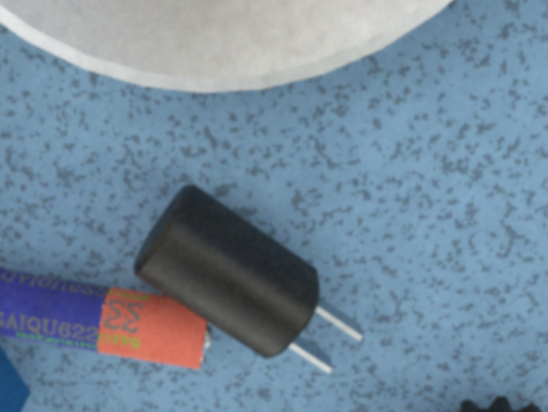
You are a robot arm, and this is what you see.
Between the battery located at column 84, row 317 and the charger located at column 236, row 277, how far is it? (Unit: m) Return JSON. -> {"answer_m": 0.046}
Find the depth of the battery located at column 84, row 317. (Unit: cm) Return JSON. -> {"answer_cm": 17.7}
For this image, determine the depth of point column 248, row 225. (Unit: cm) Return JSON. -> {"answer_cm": 17.4}
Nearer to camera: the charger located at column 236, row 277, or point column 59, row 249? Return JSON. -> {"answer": "charger located at column 236, row 277"}
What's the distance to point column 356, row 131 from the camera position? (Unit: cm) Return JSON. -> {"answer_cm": 17.6}
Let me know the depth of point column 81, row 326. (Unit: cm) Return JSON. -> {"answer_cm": 17.7}
